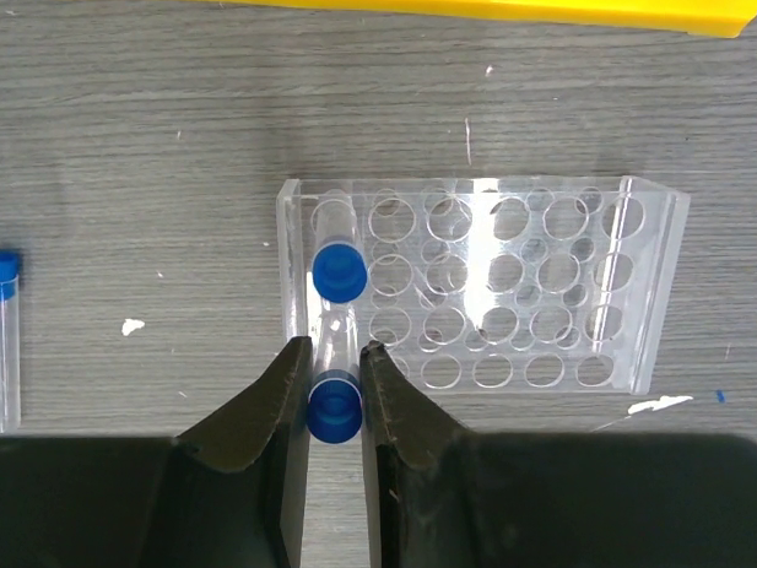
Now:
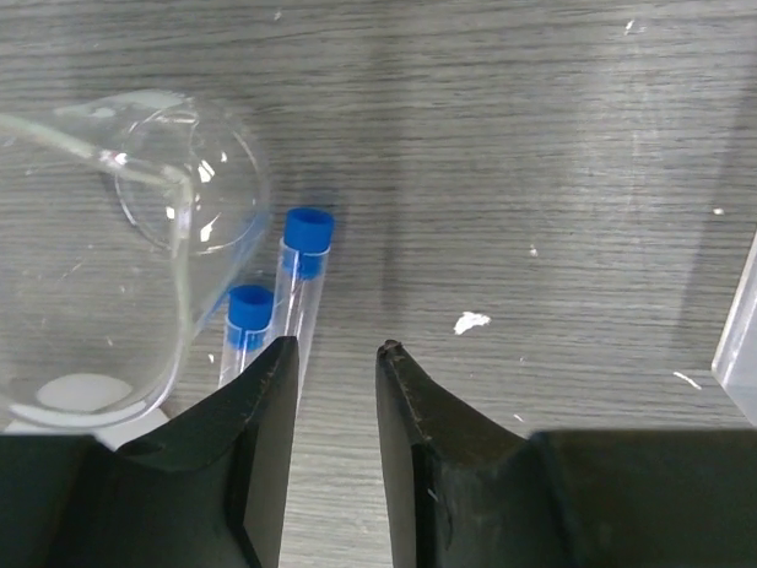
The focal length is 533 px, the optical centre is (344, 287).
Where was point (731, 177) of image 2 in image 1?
[266, 222]
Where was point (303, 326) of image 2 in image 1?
[7, 336]
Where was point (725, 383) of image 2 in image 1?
hidden
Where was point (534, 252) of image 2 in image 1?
[160, 275]
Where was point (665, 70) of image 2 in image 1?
[207, 159]
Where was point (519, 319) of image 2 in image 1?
[163, 322]
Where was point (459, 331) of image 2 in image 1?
[126, 333]
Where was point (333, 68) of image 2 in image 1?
[1, 159]
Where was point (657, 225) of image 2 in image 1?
[231, 254]
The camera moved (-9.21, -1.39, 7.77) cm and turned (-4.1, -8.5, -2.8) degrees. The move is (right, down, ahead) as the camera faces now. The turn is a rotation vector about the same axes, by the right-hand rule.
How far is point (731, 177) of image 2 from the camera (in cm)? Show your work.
Same point in image 1: (266, 222)
Lens distortion: small
Corrected for the turn = (266, 222) rotated by (4.1, 8.5, 2.8) degrees = (349, 182)
Disparity in x = 349 - 731 = -382 px
Pixels from centre = 349 - 344 = 5 px
Depth = (focal length * move right - pixels from centre * move ahead) / disparity = (533 * (-9.21) - 5 * 7.77) / (-382) = (-4908.93 - 38.85) / (-382) = -4947.78 / (-382) = 13.0 cm
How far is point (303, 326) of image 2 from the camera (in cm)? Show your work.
Same point in image 1: (7, 336)
Lens distortion: small
Corrected for the turn = (7, 336) rotated by (4.1, 8.5, 2.8) degrees = (109, 282)
Disparity in x = 109 - 303 = -194 px
Pixels from centre = 109 - 344 = -235 px
Depth = (focal length * move right - pixels from centre * move ahead) / disparity = (533 * (-9.21) - (-235) * 7.77) / (-194) = (-4908.93 - (-1825.95)) / (-194) = -3082.98 / (-194) = 15.9 cm
